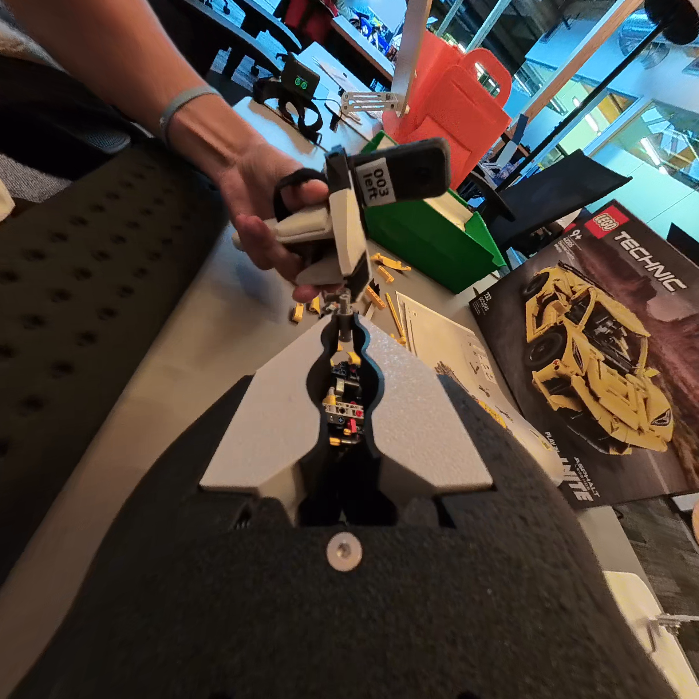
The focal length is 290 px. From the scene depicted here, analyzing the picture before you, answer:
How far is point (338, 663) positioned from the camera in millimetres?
39

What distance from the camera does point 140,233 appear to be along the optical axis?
22.6 cm

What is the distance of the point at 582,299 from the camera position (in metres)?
0.441

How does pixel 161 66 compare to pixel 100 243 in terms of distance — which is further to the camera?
pixel 161 66

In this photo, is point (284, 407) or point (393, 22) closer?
point (284, 407)

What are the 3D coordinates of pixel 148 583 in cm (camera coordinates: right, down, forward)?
(-3.2, 3.7, 4.6)

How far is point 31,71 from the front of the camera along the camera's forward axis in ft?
0.928

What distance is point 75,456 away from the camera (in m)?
0.146

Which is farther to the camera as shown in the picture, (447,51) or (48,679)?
(447,51)

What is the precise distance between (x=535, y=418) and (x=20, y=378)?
549mm

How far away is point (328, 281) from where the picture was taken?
213 millimetres

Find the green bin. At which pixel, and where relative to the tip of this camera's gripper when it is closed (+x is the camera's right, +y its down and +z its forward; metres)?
(435, 242), offset (0.148, -0.169, 0.352)

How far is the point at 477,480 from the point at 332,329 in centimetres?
7.7

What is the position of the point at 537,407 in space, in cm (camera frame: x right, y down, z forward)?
(29.0, 8.9, 45.2)

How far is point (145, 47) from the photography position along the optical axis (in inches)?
9.91

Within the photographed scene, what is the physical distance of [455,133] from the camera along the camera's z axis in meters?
0.862

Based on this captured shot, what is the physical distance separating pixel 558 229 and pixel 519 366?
10.689ft

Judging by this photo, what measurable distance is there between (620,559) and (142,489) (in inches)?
23.48
